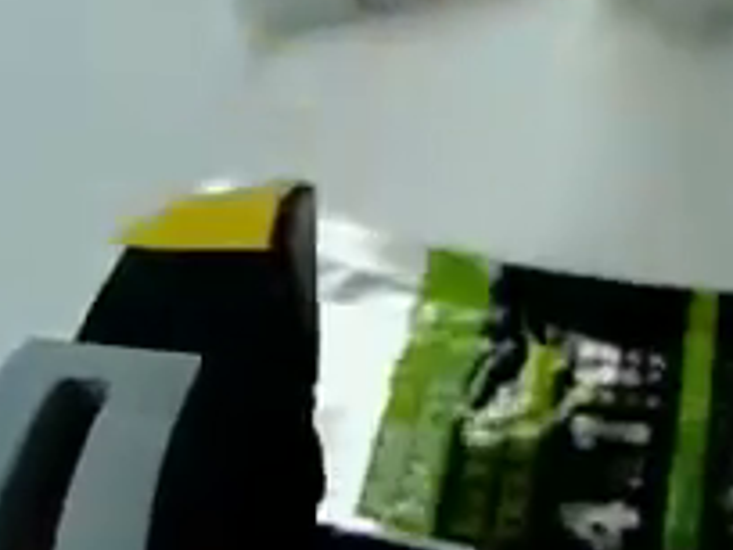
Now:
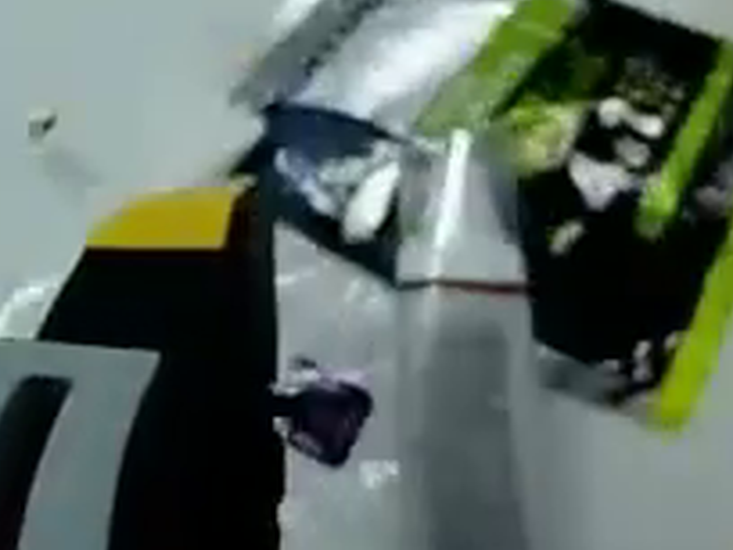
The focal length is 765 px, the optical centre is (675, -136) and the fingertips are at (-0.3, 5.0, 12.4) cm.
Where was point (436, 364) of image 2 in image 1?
out of view
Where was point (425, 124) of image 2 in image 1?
[369, 505]
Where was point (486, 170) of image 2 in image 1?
out of view
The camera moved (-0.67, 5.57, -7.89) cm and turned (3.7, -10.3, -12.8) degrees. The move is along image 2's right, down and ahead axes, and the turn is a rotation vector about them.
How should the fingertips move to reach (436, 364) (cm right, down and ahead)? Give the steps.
In image 1: out of view, so can't triangulate
Depth ≈ 11.7 cm
Right of the camera ≈ -4.5 cm
Down from the camera ≈ 9.5 cm
Offset = (right, down, depth) − fingertips = (-4.5, 9.5, 11.7) − (-0.3, 5.0, 12.4) = (-4.2, 4.5, -0.7) cm
Between the fingers? no
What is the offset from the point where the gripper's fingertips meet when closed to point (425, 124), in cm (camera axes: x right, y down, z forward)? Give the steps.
In image 1: (369, 505)
Lens distortion: too large to triangulate
Depth ≈ 19.2 cm
Right of the camera ≈ -6.8 cm
Down from the camera ≈ 7.1 cm
Offset = (right, down, depth) − fingertips = (-6.8, 7.1, 19.2) − (-0.3, 5.0, 12.4) = (-6.5, 2.1, 6.8) cm
Between the fingers? no
